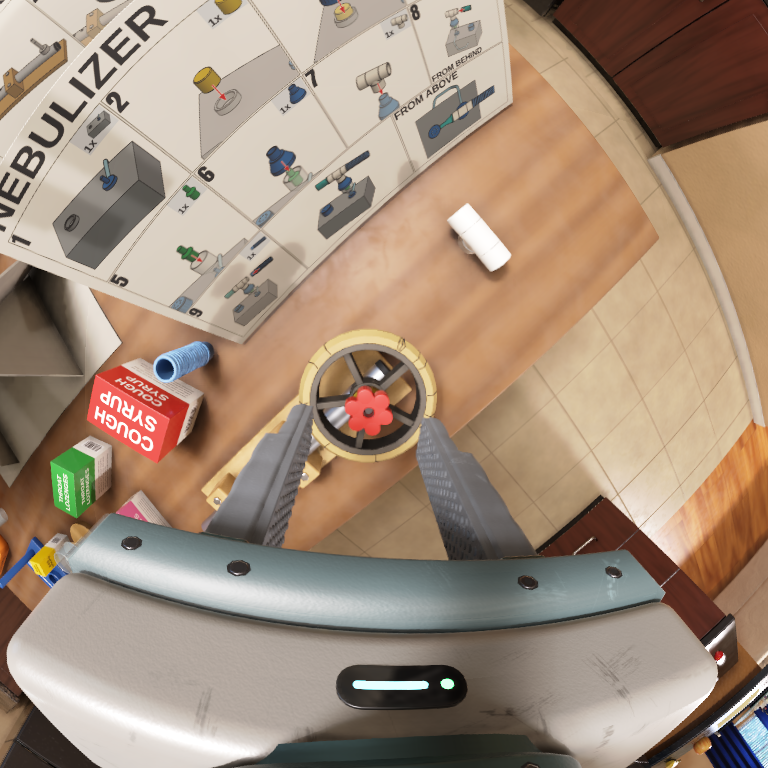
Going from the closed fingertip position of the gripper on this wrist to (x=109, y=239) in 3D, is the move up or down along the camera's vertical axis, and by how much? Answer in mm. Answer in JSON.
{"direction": "up", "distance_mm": 124}

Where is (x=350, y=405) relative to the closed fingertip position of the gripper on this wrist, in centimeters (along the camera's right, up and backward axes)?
(-1.7, 0.9, -9.5)

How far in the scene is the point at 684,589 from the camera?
2.664ft

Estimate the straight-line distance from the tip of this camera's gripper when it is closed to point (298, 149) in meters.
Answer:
0.218

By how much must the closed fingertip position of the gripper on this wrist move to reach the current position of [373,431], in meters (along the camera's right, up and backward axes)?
(0.001, -0.012, -0.101)

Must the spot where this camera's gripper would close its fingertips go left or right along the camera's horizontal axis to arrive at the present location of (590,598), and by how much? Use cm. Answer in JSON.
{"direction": "right", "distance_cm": 5.3}

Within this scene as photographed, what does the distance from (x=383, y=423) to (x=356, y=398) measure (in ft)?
0.098

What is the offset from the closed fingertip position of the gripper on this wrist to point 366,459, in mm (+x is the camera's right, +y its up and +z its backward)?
(-6, -44, -141)

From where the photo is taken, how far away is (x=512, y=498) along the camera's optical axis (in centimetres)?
145.7

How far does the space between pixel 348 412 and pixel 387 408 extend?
32 millimetres

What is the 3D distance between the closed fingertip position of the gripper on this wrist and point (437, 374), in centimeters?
22.8

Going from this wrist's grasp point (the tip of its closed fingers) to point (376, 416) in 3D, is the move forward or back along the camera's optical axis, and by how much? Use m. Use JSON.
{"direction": "forward", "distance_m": 0.098}

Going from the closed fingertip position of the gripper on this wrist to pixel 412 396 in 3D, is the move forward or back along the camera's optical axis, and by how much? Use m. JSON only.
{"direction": "forward", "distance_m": 0.219}

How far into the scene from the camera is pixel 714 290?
128.8 centimetres

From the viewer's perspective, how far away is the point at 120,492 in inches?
17.19

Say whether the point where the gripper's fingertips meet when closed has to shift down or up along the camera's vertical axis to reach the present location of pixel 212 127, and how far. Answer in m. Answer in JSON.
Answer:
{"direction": "up", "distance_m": 0.192}

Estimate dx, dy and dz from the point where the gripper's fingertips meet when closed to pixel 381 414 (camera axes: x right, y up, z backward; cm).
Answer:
(0.8, 0.2, -9.8)

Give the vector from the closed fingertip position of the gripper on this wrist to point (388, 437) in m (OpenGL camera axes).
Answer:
(0.014, -0.025, -0.157)

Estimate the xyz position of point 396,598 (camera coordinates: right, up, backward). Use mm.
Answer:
(2, -39, -62)

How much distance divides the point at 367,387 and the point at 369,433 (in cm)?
3.7
